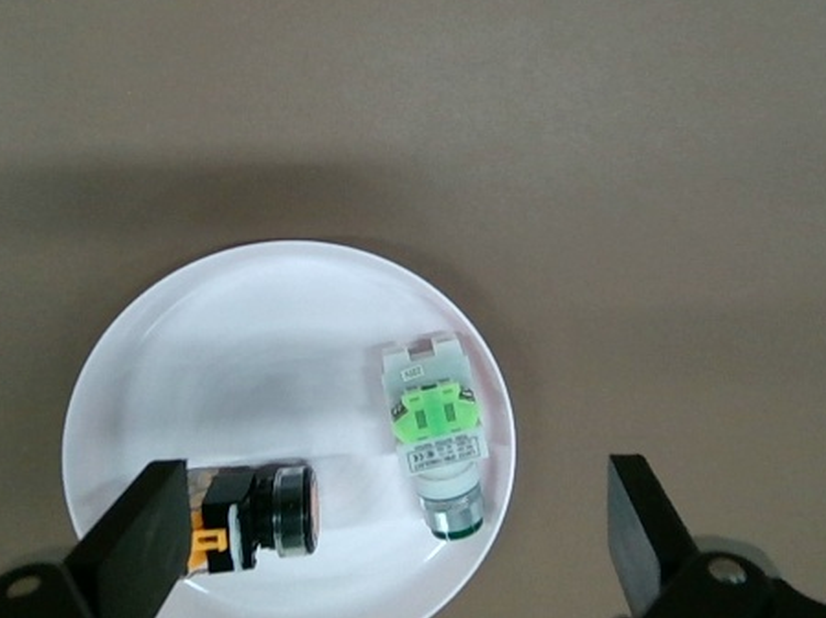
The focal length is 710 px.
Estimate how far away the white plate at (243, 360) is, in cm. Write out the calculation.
Physical size ≈ 18.5 cm
Edges: (63, 445), (514, 445)
Apparent size = 514 − 63 = 451 px
Depth = focal length × physical size ÷ apparent size = 710 × 18.5 ÷ 451 = 29.1 cm
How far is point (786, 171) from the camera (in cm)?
32.0
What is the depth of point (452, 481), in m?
0.290
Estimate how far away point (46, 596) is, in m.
0.101
